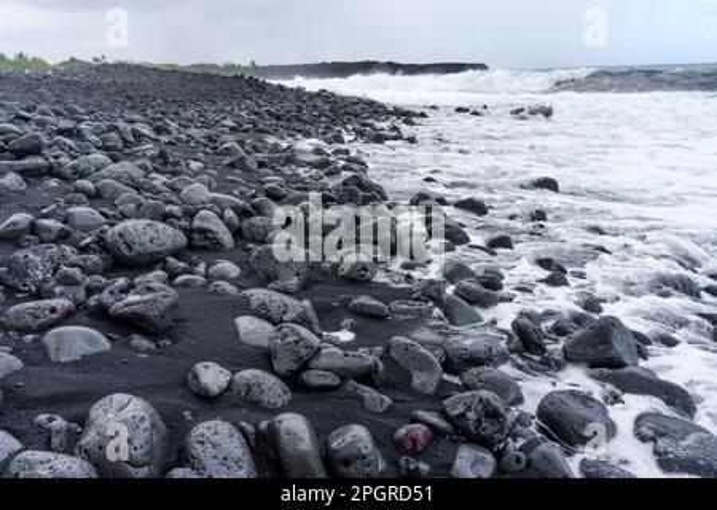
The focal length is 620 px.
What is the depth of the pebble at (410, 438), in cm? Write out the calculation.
Endpoints: (393, 437), (432, 437)
True span: about 13.7 cm
Span in pixels = 432 - 393 = 39 px
Distance = focal length * true span / span in pixels = 620 * 13.7 / 39 = 217.8 cm
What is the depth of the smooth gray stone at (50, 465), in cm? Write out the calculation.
Endpoints: (2, 474), (98, 474)
True span: about 26.2 cm
Span in pixels = 98 - 2 = 96 px
Distance = focal length * true span / span in pixels = 620 * 26.2 / 96 = 169.2 cm
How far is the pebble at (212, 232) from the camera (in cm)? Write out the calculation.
Endpoints: (190, 239), (234, 239)
True span: about 27.2 cm
Span in pixels = 234 - 190 = 44 px
Distance = focal length * true span / span in pixels = 620 * 27.2 / 44 = 383.3 cm
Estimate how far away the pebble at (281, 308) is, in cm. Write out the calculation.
Endpoints: (240, 296), (317, 318)
True span: about 38.7 cm
Span in pixels = sqrt((317 - 240)^2 + (318 - 296)^2) = 80 px
Distance = focal length * true span / span in pixels = 620 * 38.7 / 80 = 299.9 cm
